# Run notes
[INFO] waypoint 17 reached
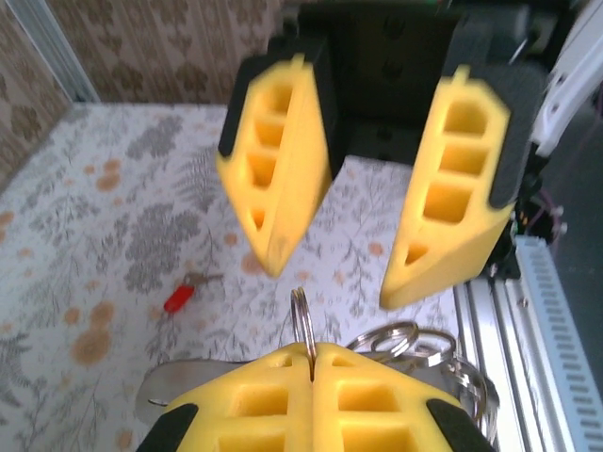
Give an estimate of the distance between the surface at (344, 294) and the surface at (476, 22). 0.384 m
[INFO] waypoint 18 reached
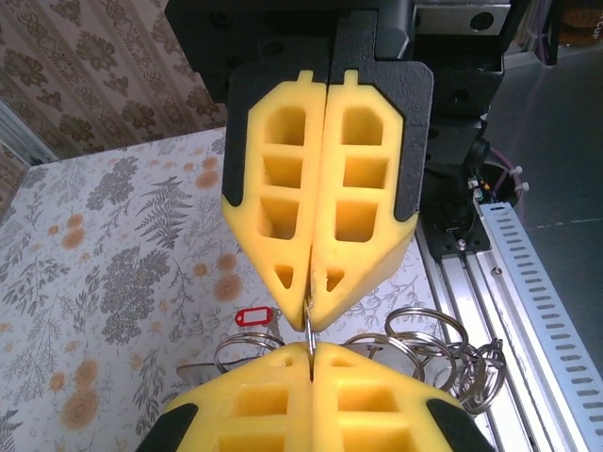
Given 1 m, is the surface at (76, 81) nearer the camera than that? yes
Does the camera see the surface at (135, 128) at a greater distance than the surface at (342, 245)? yes
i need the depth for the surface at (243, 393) 0.072 m
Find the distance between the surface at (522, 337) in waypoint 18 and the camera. 0.386 m
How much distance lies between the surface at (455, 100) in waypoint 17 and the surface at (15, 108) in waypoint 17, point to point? 0.821 m
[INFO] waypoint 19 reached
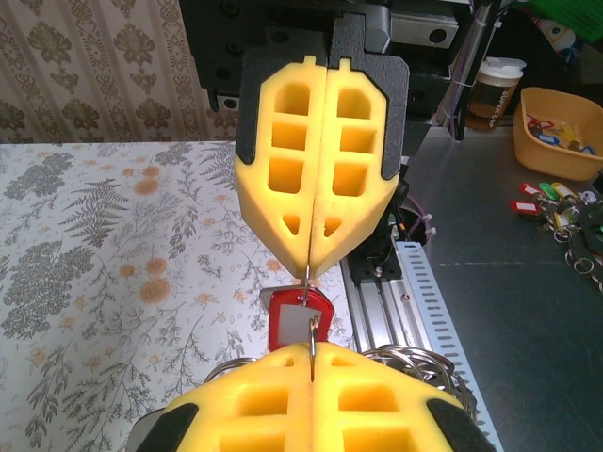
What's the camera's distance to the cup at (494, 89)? 0.729 m
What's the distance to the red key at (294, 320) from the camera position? 0.114 m
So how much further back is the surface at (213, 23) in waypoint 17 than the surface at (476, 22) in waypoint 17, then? 0.552 m
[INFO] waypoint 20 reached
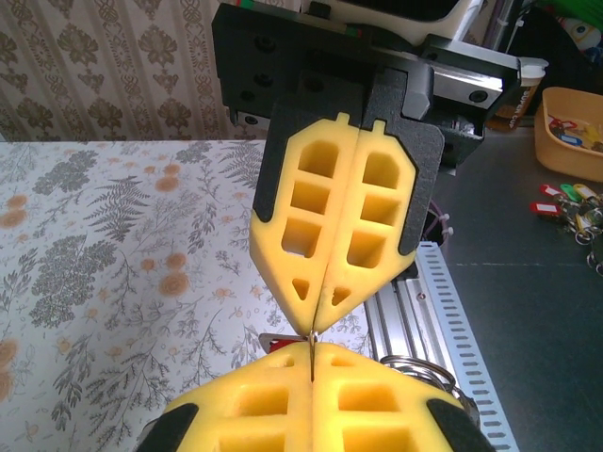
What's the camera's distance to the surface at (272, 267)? 0.105 m
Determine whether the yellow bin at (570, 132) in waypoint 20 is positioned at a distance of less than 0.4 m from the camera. no
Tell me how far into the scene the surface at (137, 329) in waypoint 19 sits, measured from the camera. 0.448 m
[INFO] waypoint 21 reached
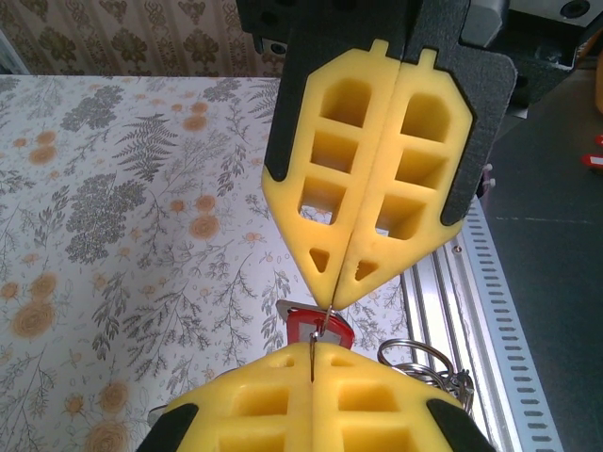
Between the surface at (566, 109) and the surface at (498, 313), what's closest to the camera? the surface at (498, 313)
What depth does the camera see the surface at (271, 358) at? 0.081 m
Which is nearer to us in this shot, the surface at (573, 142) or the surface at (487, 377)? the surface at (487, 377)
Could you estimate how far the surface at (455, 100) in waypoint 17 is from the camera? 0.098 m
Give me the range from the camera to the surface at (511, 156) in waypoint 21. 0.580 m
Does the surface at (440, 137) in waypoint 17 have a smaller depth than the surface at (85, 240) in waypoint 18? yes
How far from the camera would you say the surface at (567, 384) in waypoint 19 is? 0.428 m
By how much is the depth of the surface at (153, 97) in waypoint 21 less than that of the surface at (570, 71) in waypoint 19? 0.400 m
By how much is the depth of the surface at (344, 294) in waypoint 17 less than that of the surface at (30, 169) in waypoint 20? 0.200 m
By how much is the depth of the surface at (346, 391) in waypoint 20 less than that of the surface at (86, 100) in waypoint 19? 0.637 m
